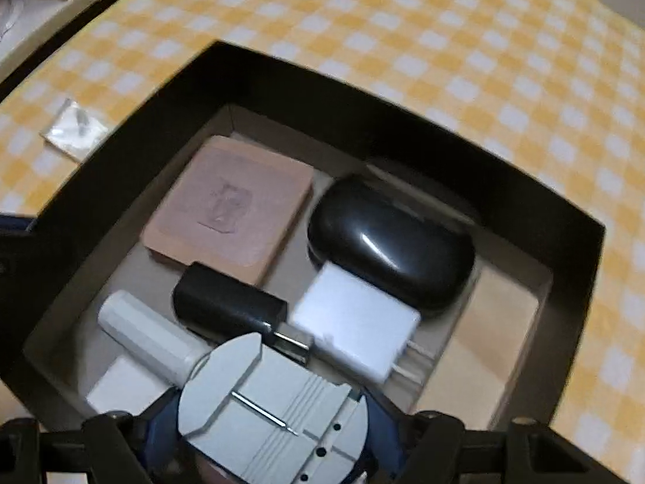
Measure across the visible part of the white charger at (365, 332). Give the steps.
Actual span ≈ 3.5 cm
Endpoints: (345, 368), (388, 294)
Apparent span = √((388 − 345)² + (368 − 294)²) = 86 px
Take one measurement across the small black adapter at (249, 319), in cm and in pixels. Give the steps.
Actual span ≈ 5.9 cm
Endpoints: (175, 288), (310, 346)
Apparent span = √((310 − 175)² + (346 − 288)²) = 147 px
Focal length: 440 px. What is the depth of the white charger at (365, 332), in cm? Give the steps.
Distance = focal length × actual span / apparent span = 440 × 3.5 / 86 = 17.9 cm
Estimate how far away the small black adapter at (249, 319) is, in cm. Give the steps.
Distance = focal length × actual span / apparent span = 440 × 5.9 / 147 = 17.7 cm
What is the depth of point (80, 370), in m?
0.186
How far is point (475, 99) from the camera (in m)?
0.240
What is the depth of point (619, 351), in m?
0.173
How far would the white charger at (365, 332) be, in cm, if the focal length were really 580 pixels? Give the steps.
Distance = focal length × actual span / apparent span = 580 × 3.5 / 86 = 23.6 cm
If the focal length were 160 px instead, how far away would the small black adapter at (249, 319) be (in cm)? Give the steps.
Distance = focal length × actual span / apparent span = 160 × 5.9 / 147 = 6.4 cm
